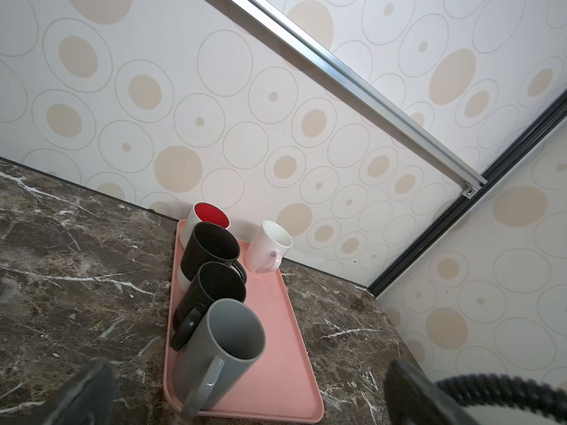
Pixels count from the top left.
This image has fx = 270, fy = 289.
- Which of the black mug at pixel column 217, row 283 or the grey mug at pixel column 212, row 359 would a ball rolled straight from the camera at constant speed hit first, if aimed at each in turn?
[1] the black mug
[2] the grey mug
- [2] the grey mug
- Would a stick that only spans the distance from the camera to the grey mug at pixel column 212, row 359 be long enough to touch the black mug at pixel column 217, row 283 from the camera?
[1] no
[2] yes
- [1] no
